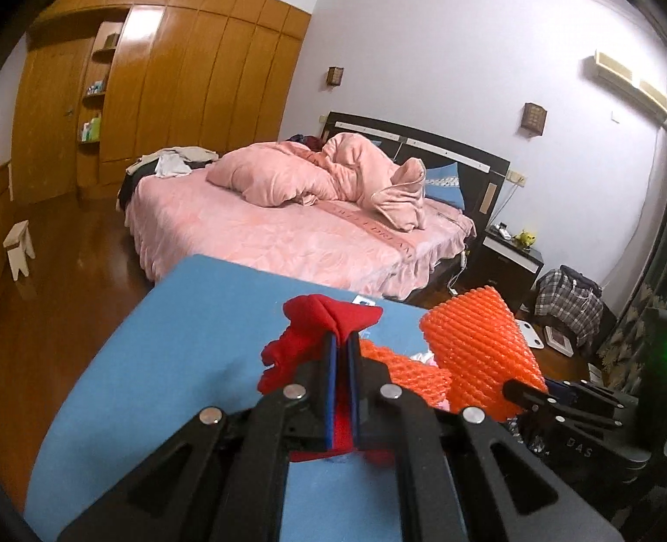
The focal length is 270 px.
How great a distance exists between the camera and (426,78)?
74.94 inches

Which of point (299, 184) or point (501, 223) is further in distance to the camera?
point (501, 223)

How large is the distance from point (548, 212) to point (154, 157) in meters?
2.75

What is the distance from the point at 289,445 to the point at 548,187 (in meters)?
2.35

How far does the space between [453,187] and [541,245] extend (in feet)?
2.88

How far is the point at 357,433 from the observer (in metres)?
0.07

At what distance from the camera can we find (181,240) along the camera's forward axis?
694mm

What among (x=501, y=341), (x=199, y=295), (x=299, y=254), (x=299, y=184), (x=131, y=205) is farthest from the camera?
(x=131, y=205)

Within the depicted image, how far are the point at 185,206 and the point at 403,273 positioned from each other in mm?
841

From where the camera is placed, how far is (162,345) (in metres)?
0.30

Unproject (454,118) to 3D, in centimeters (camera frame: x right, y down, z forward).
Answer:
(103.6, -132.3, 187.1)

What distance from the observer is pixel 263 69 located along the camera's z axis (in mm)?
2521

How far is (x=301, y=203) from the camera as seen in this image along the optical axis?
1109 mm

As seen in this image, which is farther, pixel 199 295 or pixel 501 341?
pixel 199 295

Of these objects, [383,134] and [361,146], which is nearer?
[361,146]

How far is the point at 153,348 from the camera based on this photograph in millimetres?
290

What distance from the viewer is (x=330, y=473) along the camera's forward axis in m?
0.21

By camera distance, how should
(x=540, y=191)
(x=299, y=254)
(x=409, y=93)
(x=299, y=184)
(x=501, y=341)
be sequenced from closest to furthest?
(x=501, y=341) < (x=299, y=254) < (x=299, y=184) < (x=540, y=191) < (x=409, y=93)

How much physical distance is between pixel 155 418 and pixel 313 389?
0.845 feet

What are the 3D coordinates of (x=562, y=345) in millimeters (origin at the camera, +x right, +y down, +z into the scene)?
(1643, 530, 1341)

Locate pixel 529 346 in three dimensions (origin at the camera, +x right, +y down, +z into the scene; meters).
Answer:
(1.246, 0.474, 1.319)

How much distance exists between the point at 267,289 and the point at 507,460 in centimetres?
45.5

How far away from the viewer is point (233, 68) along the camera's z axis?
2254mm
